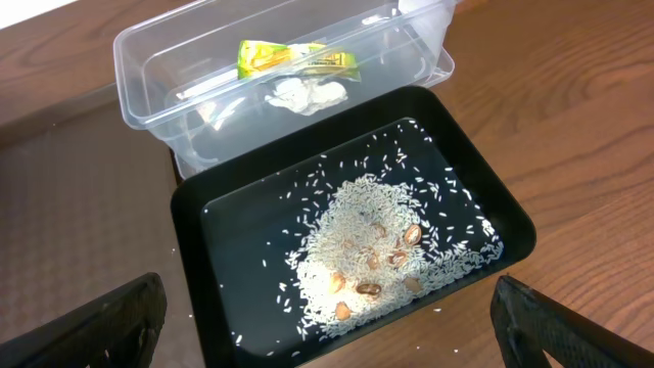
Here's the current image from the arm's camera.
How far must the end effector move forward until its tips are level with the black tray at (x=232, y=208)?
21.7 cm
Which way is the black tray from the gripper, left or right?
left
